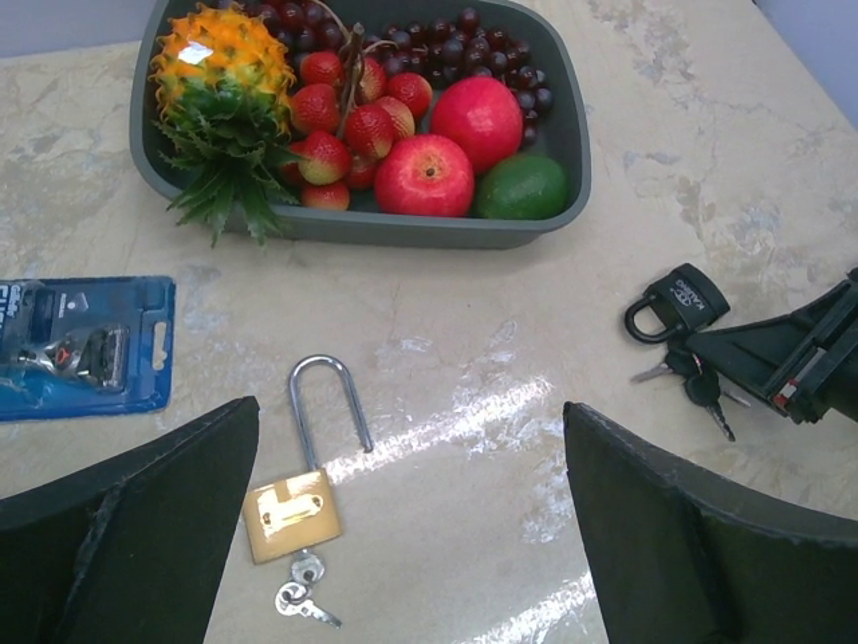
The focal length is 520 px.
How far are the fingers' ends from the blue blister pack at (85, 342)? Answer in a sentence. The gap from the gripper tips to the blue blister pack at (85, 342) is around 0.309 meters.
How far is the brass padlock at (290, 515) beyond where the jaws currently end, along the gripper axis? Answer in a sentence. Depth-wise, along the approach, the brass padlock at (290, 515) lies in front of the fingers by 0.053 meters.
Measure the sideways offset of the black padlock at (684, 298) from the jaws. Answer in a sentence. The side offset from the fingertips to the black padlock at (684, 298) works out to 0.221 meters to the right.
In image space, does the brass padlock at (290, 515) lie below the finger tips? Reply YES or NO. YES.
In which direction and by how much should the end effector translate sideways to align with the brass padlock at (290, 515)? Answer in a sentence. The left/right gap between the gripper fingers and the brass padlock at (290, 515) measures 0.087 meters to the left.
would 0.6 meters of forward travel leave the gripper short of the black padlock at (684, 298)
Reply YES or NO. NO
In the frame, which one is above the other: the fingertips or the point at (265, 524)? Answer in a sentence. The fingertips appear above the point at (265, 524) in the frame.
